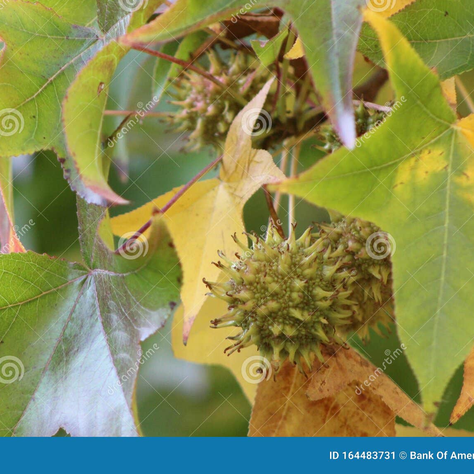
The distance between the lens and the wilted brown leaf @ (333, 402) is 22.6 cm.
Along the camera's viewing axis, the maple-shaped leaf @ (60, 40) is 21.3 cm out.
